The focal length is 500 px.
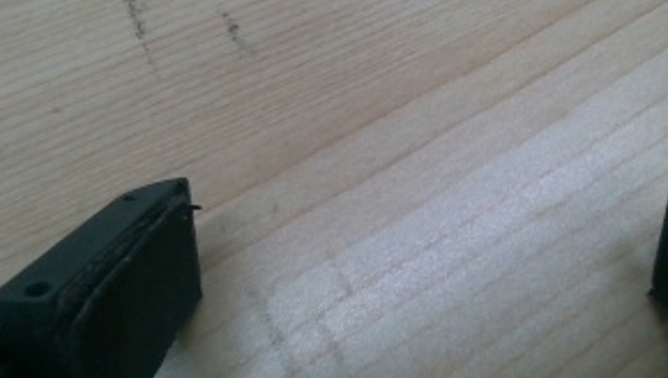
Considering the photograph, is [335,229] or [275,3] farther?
[275,3]

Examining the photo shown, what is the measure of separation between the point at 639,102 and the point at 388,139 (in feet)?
0.19

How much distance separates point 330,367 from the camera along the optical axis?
0.09m

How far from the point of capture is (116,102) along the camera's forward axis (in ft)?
0.39

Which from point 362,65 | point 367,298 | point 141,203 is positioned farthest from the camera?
point 362,65

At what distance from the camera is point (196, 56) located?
0.403 feet

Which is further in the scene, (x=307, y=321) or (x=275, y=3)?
(x=275, y=3)

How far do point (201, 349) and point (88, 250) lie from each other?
0.04m

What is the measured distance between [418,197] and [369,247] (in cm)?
1.5

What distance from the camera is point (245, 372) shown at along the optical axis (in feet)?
0.31

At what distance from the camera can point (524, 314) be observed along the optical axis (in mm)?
93

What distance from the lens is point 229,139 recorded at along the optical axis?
0.11 meters

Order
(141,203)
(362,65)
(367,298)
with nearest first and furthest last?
(141,203) < (367,298) < (362,65)

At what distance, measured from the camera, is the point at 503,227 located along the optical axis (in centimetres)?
10.0

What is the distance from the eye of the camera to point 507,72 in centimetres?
11.4

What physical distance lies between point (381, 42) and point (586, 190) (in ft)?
0.19

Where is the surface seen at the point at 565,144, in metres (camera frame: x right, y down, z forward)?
(0.051, -0.010, 0.106)

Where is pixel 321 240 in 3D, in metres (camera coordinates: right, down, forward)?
(-0.002, 0.010, 0.102)

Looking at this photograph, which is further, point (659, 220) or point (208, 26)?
point (208, 26)

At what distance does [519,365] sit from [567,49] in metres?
0.07

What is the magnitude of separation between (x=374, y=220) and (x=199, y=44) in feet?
0.21

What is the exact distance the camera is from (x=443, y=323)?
0.308 feet

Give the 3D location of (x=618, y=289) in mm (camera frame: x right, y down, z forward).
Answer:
(55, 19, 93)
